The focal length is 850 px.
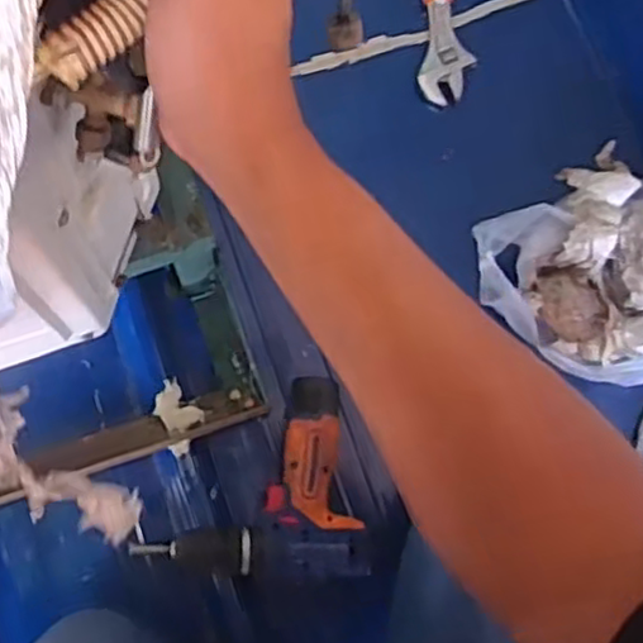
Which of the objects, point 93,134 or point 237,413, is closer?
point 93,134

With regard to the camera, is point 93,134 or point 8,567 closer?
point 93,134

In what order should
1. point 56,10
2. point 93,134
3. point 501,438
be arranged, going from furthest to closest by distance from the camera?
point 93,134 → point 501,438 → point 56,10

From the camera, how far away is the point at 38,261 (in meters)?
0.502

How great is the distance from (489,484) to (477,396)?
0.123 feet

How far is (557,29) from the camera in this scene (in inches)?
39.63

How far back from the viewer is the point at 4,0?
23.0cm

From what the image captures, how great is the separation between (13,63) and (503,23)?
876 millimetres

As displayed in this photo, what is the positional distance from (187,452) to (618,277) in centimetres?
47.2

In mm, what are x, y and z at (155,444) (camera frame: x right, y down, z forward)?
(-185, 137, 918)

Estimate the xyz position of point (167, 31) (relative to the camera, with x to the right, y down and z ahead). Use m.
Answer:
(-0.057, -0.106, 0.308)

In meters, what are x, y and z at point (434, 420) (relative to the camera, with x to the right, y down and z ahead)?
(0.047, 0.043, 0.368)

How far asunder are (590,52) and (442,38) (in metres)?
0.161

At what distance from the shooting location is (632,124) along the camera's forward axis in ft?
3.194

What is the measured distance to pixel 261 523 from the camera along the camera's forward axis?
2.751 ft

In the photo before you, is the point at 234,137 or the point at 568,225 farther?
the point at 568,225

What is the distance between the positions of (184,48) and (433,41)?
742mm

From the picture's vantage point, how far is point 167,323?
0.903 meters

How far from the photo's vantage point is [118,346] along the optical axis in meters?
0.911

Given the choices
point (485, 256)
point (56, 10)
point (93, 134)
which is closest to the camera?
point (56, 10)

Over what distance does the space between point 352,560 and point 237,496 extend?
141 millimetres

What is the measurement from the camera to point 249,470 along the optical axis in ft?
2.963

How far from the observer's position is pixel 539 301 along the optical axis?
0.872 m
